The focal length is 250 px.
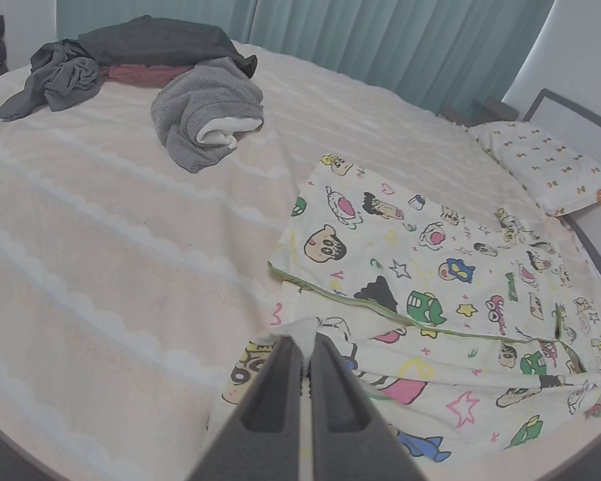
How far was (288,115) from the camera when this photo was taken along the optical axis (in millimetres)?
458

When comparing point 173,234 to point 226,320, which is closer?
point 226,320

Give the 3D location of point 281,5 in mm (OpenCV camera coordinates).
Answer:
(-112, -1276, 983)

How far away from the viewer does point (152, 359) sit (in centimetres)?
14.1

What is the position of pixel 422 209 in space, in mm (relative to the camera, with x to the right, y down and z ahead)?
(184, -44, 345)

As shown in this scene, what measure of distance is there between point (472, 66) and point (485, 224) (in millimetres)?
1450

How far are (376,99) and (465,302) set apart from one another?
0.863m

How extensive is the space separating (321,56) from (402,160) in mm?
1164

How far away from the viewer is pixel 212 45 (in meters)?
0.380

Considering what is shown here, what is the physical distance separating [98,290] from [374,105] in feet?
2.863

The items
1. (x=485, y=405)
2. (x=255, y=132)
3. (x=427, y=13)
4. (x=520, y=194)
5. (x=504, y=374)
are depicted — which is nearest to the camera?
(x=485, y=405)

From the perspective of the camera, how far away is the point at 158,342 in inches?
5.86

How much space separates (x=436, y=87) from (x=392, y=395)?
67.78 inches

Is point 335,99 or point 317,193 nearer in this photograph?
point 317,193

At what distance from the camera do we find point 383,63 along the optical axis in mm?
1183

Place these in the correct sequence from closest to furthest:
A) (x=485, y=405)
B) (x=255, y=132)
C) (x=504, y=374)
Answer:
(x=485, y=405)
(x=504, y=374)
(x=255, y=132)

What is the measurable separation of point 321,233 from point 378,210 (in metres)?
0.105

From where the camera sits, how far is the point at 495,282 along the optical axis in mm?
279

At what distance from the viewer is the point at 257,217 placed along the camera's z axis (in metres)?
0.249

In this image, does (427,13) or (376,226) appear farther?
(427,13)

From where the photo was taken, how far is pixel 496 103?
1.126 metres

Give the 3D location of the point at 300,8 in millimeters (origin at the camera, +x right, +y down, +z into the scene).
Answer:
(-6, -1258, 994)

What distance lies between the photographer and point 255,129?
0.369m
